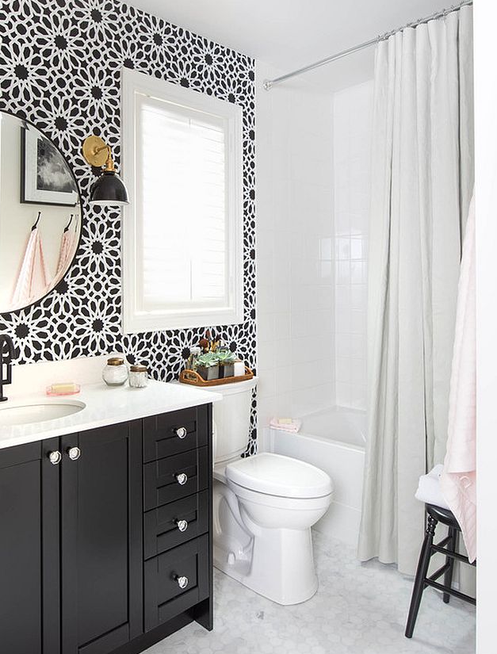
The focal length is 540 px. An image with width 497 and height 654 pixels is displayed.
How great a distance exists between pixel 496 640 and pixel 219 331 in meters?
1.91

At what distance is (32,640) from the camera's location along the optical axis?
1.57m

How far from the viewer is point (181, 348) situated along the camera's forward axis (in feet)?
8.90

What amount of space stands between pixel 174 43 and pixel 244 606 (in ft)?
8.57

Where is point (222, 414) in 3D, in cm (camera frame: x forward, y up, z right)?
(262, -43, -13)

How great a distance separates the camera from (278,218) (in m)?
3.28

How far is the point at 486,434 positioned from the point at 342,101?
294cm

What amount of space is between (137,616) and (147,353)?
1140 mm

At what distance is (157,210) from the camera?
2596 mm

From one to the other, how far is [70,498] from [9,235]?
1.05 metres

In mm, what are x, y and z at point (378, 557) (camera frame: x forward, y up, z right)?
(2671, -1146, 644)

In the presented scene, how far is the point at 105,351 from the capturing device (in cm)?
238

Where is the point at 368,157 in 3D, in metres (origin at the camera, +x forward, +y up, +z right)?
(3.62, 1.10, 0.77)

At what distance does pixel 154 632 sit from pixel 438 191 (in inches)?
84.7

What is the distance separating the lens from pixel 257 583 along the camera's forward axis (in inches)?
94.7

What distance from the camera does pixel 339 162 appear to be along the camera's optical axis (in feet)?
12.3

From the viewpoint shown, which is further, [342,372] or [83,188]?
[342,372]

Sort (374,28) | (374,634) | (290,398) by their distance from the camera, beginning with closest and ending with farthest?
(374,634) → (374,28) → (290,398)

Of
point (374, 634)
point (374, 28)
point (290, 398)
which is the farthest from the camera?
point (290, 398)

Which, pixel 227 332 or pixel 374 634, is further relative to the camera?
pixel 227 332

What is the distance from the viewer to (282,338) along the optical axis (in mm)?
3317

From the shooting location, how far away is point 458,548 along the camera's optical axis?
2326 mm

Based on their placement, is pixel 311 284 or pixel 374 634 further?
pixel 311 284
